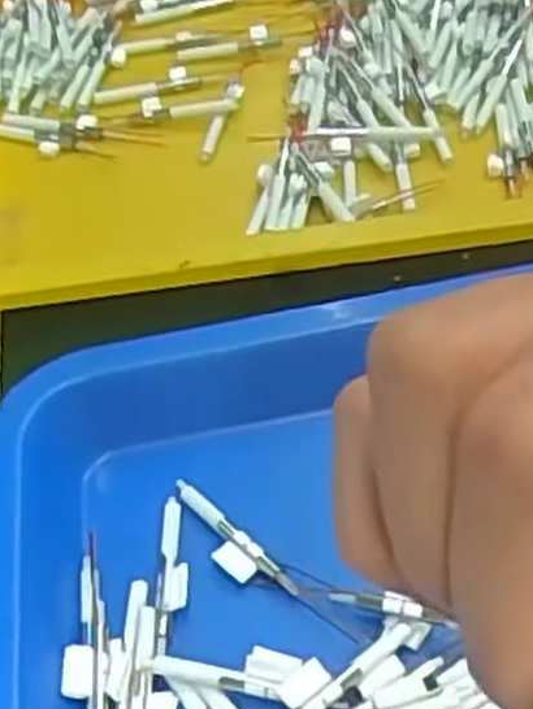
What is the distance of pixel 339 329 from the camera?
0.35 meters

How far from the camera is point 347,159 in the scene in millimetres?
436

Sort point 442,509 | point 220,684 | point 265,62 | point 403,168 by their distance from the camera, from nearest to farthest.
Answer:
point 442,509 → point 220,684 → point 403,168 → point 265,62

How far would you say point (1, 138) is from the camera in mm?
488

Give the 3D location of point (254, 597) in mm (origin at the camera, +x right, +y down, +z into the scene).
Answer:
(-4, 74, 312)

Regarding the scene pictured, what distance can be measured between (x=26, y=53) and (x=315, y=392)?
0.813ft

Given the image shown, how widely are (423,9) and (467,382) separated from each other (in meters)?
0.41

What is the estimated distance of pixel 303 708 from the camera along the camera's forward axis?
277 millimetres

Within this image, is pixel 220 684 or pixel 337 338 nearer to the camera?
pixel 220 684

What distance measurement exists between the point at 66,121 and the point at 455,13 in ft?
0.60

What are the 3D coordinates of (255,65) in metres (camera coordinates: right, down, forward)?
(-0.004, -0.135, 0.495)

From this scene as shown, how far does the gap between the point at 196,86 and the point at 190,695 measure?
30.0cm

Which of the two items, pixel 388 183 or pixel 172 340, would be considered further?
pixel 388 183

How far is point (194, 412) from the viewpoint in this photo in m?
0.35

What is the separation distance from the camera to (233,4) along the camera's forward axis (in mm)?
535

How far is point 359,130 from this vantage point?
441mm

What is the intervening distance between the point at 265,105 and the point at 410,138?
0.07m

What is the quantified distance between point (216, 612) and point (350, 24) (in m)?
0.29

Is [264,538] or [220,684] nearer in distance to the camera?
[220,684]

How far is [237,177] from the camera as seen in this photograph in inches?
17.46

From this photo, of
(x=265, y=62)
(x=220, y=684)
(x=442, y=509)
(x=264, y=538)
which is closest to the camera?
(x=442, y=509)

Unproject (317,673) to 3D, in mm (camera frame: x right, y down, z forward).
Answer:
(14, 89, 283)

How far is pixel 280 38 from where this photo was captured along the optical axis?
1.661 feet
